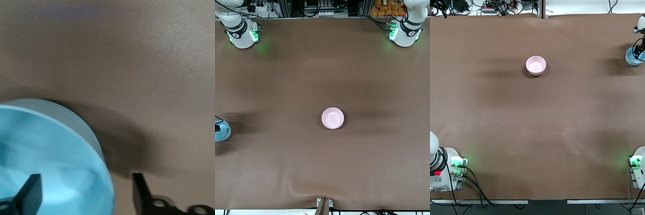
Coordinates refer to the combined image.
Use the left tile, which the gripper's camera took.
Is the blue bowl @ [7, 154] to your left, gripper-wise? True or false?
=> True.
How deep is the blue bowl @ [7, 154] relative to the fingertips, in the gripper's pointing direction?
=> Around 0.9 cm.
